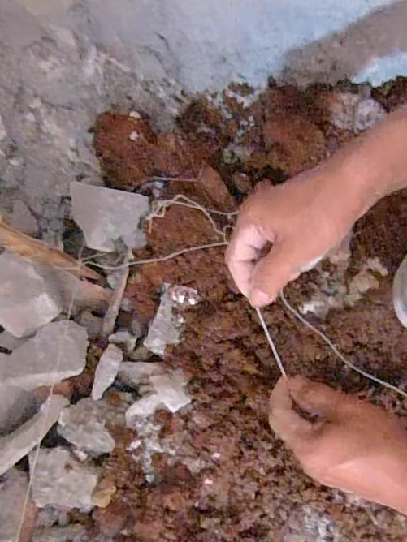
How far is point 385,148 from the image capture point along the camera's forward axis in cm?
30.8

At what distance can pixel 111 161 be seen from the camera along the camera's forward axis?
601 millimetres

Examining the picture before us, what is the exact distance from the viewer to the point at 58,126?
663 mm

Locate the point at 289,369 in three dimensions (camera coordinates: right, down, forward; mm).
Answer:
(97, 111, 511)

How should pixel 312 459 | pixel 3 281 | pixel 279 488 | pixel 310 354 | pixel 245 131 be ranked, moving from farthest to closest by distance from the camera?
pixel 245 131, pixel 3 281, pixel 310 354, pixel 279 488, pixel 312 459

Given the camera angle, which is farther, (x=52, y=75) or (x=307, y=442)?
(x=52, y=75)

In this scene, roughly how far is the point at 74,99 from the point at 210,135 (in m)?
0.195

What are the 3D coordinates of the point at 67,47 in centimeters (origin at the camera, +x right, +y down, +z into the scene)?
(-17.9, -29.6, 63.5)

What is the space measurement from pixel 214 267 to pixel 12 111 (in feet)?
1.131

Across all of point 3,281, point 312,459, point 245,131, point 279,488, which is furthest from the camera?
point 245,131

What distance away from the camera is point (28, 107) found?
638mm

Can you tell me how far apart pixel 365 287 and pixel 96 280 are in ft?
1.100

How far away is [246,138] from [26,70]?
0.301 m

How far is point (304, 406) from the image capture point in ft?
1.168

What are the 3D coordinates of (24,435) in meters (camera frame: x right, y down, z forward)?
(-0.196, 0.181, 0.506)

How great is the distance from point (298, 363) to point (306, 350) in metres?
0.017

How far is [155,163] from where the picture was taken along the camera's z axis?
602mm

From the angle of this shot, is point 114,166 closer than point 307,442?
No

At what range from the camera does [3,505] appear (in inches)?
20.25

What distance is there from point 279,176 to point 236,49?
17.7cm

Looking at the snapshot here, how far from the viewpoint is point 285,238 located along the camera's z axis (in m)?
0.321

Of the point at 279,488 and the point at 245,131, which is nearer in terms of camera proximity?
the point at 279,488

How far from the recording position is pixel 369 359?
508 millimetres
